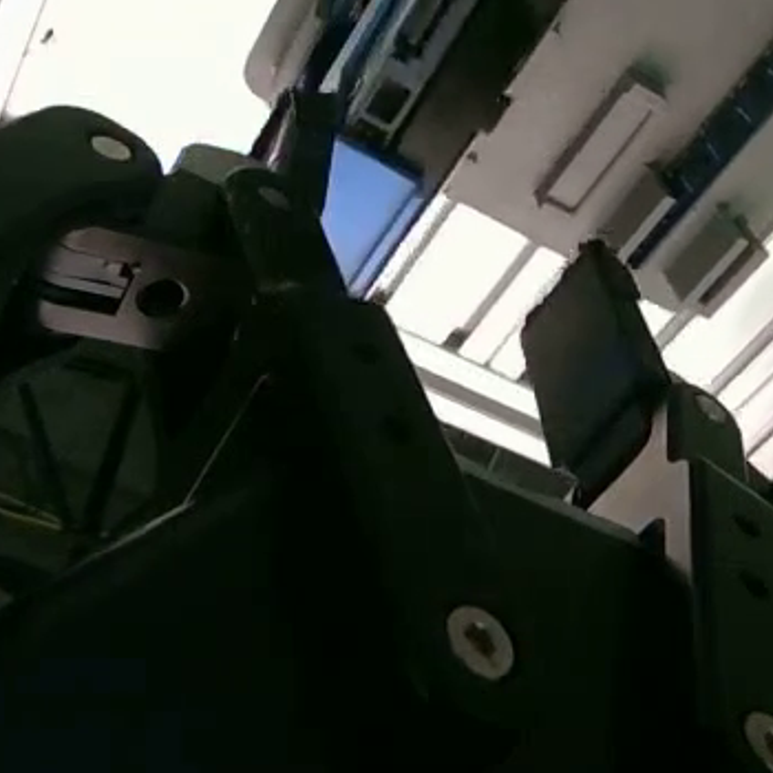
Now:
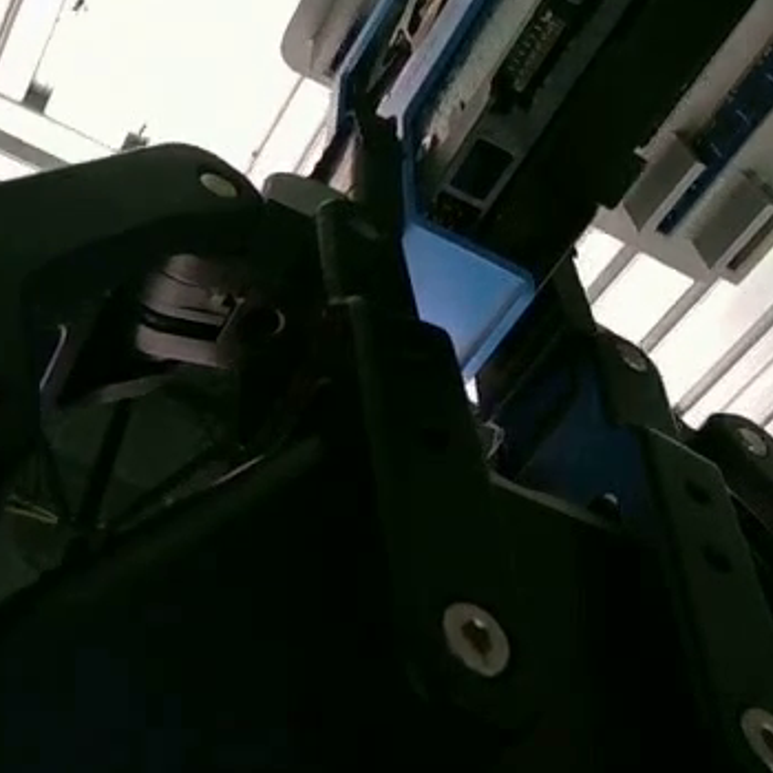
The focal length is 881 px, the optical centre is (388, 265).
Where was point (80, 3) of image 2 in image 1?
[49, 35]
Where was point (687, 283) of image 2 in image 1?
[666, 314]
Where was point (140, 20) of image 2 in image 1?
[108, 53]
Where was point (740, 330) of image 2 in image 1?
[729, 354]
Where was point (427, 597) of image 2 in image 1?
on the gripper
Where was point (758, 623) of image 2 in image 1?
on the gripper
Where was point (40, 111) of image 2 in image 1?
hidden
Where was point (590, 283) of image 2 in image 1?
hidden
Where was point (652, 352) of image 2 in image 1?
hidden
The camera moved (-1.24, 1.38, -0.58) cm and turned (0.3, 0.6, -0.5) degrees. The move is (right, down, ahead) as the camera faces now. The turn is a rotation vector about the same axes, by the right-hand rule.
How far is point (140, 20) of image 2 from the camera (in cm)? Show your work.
Match in image 1: (108, 53)
Lens distortion: small
Corrected for the turn = (108, 53) rotated by (-0.3, -0.6, 0.5) degrees = (100, 55)
Disparity in x = 100 - 140 = -40 px
Pixels from centre = 100 - 388 = -288 px
Depth = (focal length · move right - pixels from centre · move ahead) / disparity = (881 · (-1.24) - (-288) · (-0.58)) / (-40) = (-1092.44 - 167.04) / (-40) = -1259.48 / (-40) = 31.5 cm
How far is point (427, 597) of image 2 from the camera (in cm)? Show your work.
Match in image 1: it moves with the camera, so can't triangulate
Depth by eye ≈ 6.5 cm
